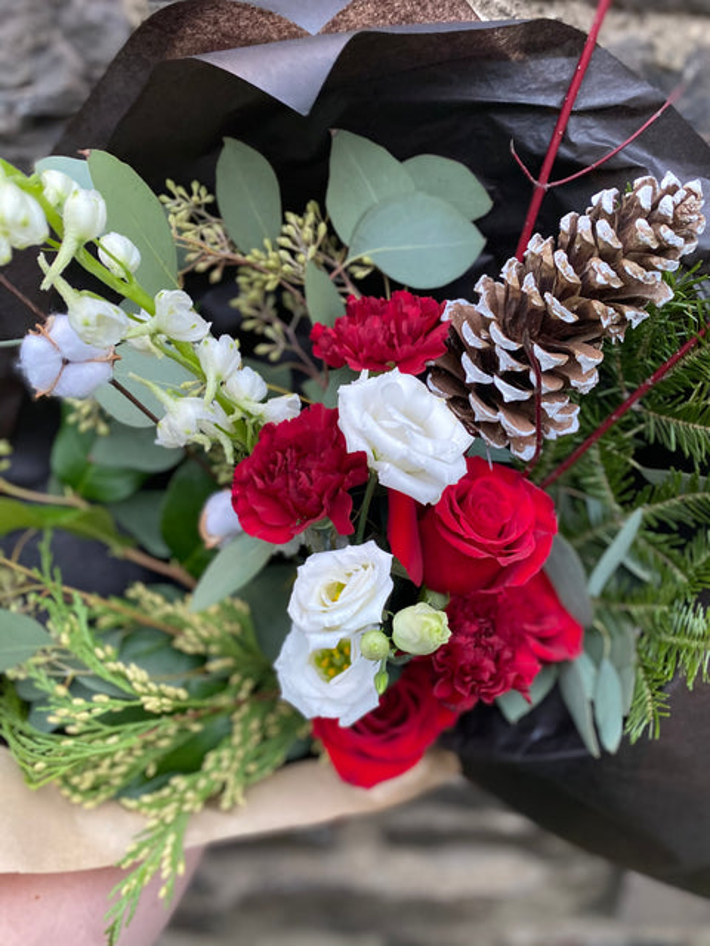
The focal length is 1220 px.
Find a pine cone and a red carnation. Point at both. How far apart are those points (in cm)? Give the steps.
Pine cone: pixel (562, 312), depth ~ 49.9 cm
Red carnation: pixel (502, 642), depth ~ 56.4 cm
Offset in the image plane ~ 14.5 cm
Depth offset = 56.4 - 49.9 = 6.5 cm
Straight-line distance = sqrt(offset in the image plane**2 + depth offset**2) = sqrt(14.5**2 + 6.5**2) = 15.9 cm
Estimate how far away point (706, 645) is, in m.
0.566
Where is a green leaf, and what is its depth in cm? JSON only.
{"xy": [136, 219], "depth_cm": 51.7}
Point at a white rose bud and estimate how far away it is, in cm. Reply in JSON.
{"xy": [404, 433], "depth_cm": 47.2}
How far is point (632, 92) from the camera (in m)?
0.551
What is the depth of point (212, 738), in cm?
68.0
